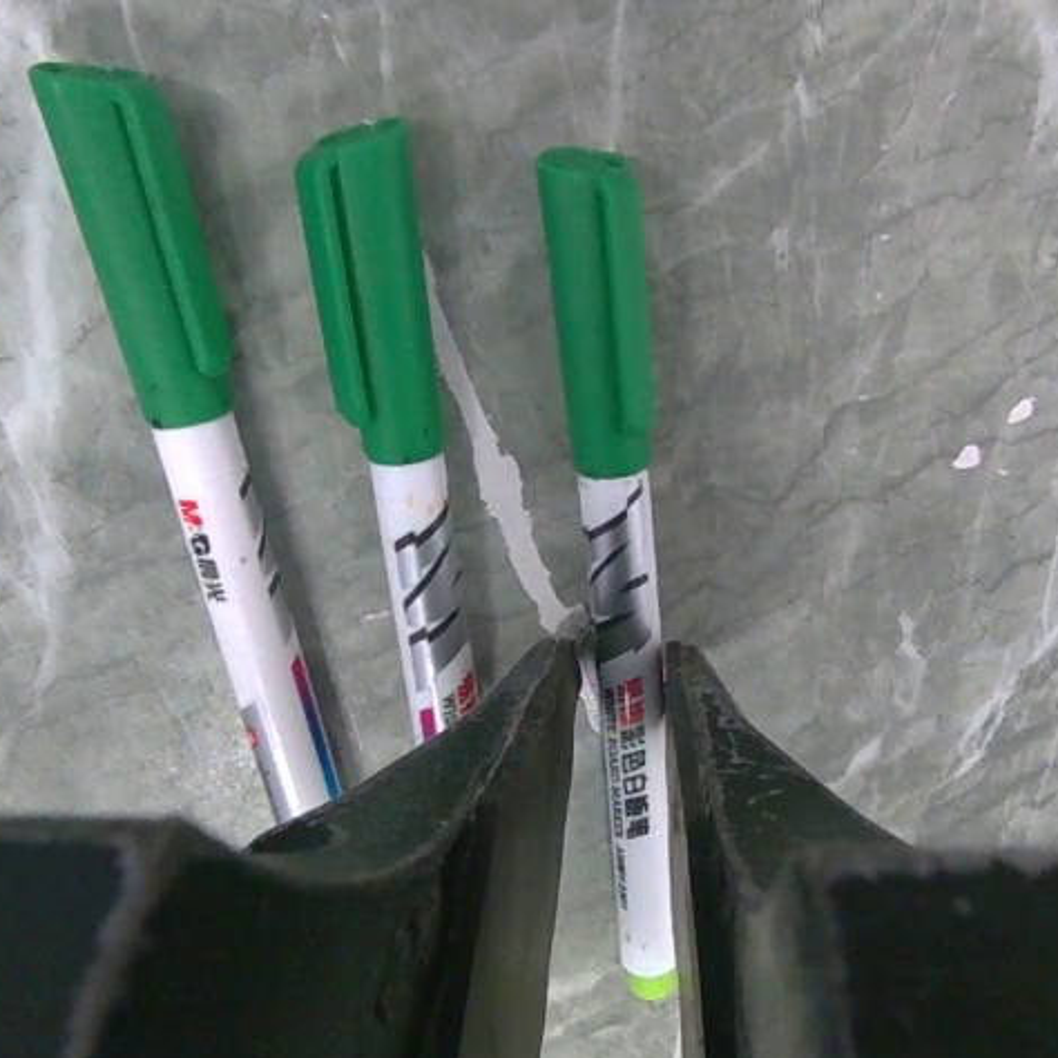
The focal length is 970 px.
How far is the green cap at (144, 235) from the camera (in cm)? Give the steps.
Actual span ~ 1.3 cm
Edges: (90, 254), (196, 218)
Span in the image = sqrt((196 - 90)**2 + (254 - 218)**2) = 112 px
Depth = focal length * actual span / span in the image = 970 * 1.3 / 112 = 11.3 cm
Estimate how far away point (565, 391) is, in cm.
13.1
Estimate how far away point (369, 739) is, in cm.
15.2
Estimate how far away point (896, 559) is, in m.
0.156
